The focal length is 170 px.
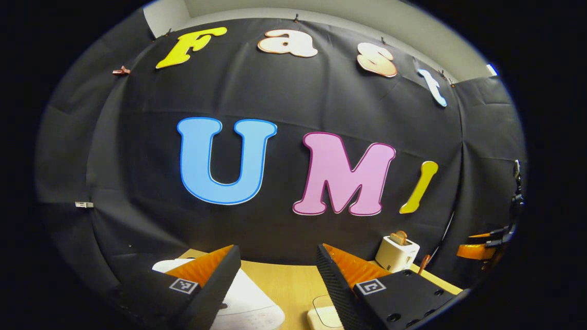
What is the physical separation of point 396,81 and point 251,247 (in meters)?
1.03

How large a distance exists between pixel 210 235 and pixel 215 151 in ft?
1.22

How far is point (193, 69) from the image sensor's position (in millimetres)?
451

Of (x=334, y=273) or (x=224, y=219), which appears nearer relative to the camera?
(x=334, y=273)

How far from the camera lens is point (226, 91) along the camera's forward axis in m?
0.48

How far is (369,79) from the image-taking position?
0.55m

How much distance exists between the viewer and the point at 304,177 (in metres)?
0.53

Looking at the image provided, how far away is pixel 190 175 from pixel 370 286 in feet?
1.85

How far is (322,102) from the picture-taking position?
521 millimetres

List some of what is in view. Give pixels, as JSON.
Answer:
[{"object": "rice cooker", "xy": [251, 306]}]

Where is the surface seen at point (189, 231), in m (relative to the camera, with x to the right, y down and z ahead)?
(-0.409, 0.299, 0.512)

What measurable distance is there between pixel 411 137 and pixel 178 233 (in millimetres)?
1079

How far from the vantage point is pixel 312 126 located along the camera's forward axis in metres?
0.52

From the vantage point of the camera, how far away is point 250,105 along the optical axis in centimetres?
48.9

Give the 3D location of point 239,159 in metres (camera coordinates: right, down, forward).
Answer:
(-0.167, -0.019, 0.496)

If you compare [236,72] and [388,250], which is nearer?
[236,72]

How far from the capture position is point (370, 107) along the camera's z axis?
1.791ft
